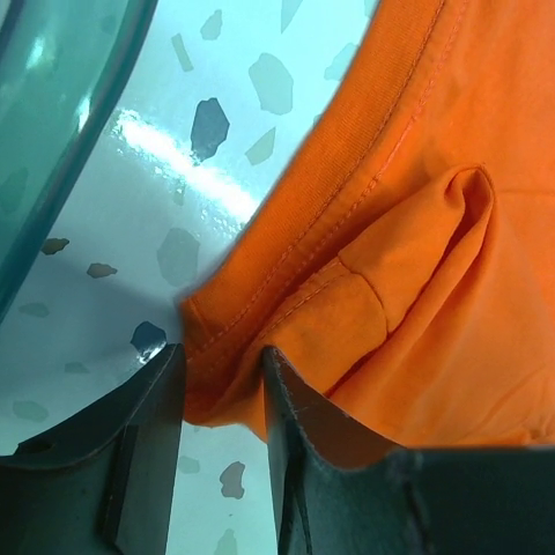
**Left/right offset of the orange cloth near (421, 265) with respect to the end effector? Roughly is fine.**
7 cm right

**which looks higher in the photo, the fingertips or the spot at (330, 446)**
The fingertips

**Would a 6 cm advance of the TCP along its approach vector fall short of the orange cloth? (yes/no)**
No

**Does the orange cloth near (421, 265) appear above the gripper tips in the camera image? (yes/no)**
Yes

